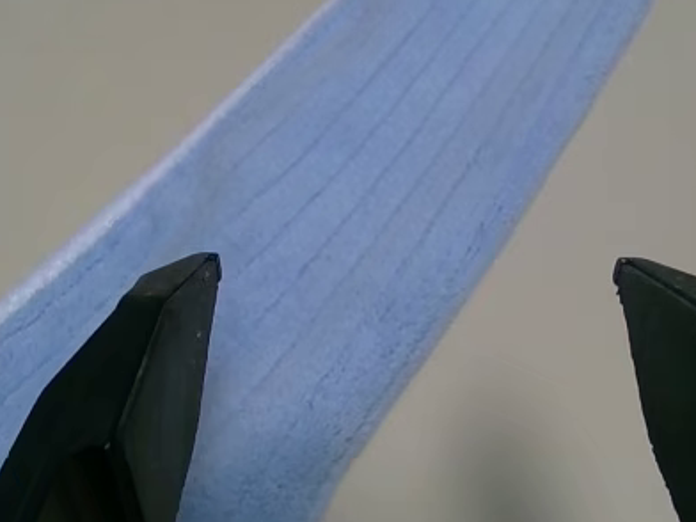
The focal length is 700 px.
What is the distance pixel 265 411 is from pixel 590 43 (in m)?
0.170

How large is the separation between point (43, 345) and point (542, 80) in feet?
0.558

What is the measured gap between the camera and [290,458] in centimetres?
16.1

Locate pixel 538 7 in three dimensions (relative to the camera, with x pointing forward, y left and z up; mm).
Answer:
(250, -70, 93)

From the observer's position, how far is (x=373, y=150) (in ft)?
0.692

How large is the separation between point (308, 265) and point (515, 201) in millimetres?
63

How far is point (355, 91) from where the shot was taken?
0.227 m

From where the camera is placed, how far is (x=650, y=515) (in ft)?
0.500

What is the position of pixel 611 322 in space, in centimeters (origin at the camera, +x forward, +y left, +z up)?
(18.0, -6.7, -1.5)

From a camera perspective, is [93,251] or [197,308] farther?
[93,251]

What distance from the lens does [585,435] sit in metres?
0.162

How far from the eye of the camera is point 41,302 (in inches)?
7.05

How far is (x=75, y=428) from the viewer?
3.01 inches

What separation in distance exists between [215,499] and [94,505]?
0.266 ft

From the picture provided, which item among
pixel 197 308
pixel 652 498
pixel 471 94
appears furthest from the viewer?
pixel 471 94

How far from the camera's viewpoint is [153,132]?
0.218 metres

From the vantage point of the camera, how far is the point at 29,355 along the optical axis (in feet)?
0.556

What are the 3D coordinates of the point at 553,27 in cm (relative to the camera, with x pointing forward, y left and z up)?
(24.4, -7.4, 8.4)

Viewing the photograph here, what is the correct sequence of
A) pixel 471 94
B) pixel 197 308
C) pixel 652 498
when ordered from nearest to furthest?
pixel 197 308, pixel 652 498, pixel 471 94

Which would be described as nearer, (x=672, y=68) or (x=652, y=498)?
(x=652, y=498)

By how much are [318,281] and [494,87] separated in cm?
9.3

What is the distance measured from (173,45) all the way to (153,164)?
0.060 metres

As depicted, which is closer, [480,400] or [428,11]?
[480,400]
